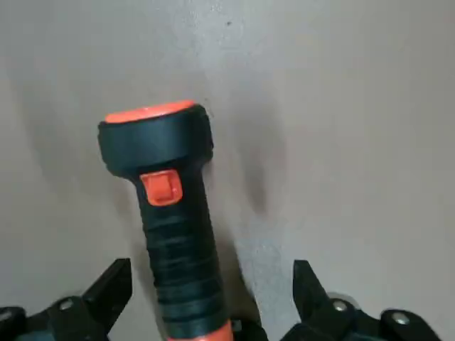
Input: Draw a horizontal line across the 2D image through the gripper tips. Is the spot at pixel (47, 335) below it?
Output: yes
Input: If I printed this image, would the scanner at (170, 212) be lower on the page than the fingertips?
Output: no
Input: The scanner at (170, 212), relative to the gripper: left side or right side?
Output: left
